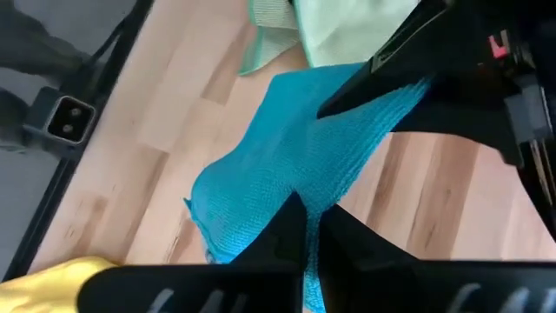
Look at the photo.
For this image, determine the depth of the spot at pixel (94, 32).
0.331 m.
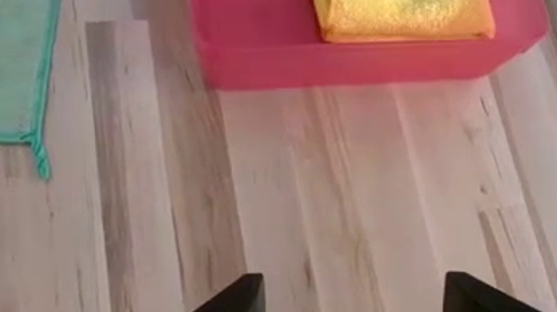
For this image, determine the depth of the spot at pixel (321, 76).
0.391 m.
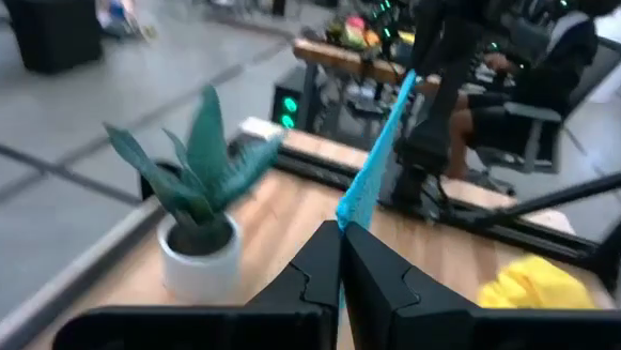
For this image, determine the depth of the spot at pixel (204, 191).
0.415 m.
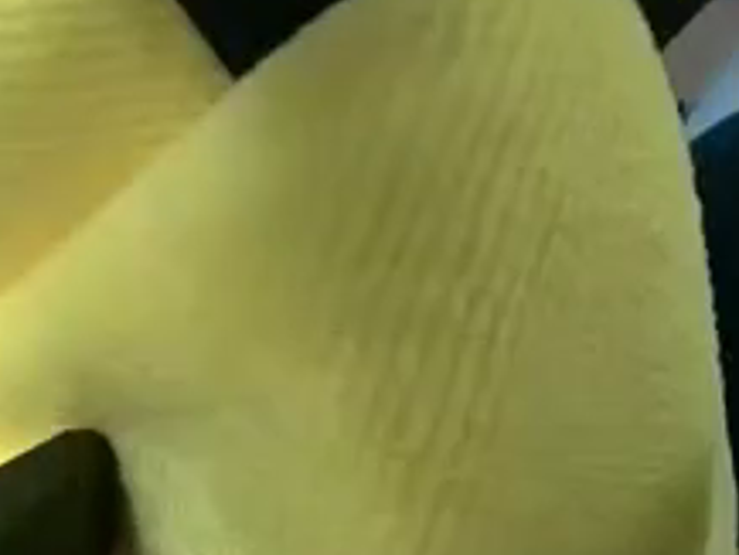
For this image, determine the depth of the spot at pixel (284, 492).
0.099 m.
